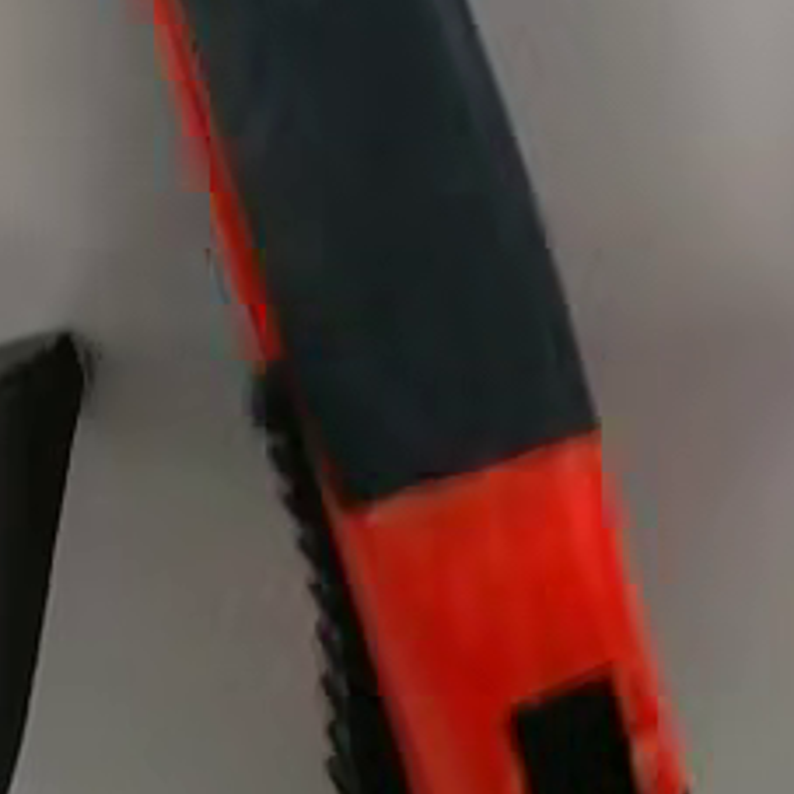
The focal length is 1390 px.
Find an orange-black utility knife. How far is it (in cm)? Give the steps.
Location: (508, 750)
Edges: (228, 268), (531, 182)
Size in pixels = sqrt((531 - 228)^2 + (268 - 182)^2) = 315 px
Actual size ≈ 1.9 cm
Distance from the camera = focal length * actual size / size in pixels = 1390 * 1.9 / 315 = 8.4 cm
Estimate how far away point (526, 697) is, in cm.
7.9
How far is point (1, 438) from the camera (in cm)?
8.6
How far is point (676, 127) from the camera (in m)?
0.108
